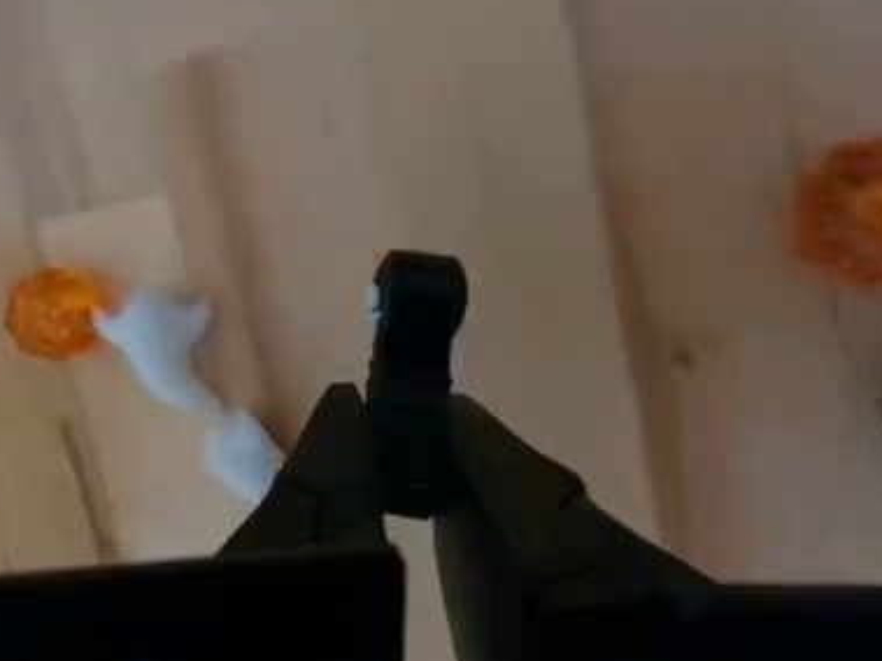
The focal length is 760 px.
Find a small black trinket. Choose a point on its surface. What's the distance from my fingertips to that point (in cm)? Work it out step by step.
Where the fingertips would meet: pixel (447, 434), depth ≈ 11.0 cm
Small black trinket: pixel (420, 352), depth ≈ 9.8 cm
Ahead = object depth − fingertip depth = 9.8 − 11.0 = -1.2 cm
Right of the fingertips ≈ -0.5 cm
Down from the fingertips ≈ -1.3 cm
Distance = √(ahead² + right² + down²) = √((-1.2)² + (-0.5)² + (-1.3)²) = 1.8 cm
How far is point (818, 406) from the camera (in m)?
0.126
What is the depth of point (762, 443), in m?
0.131
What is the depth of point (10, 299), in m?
0.177
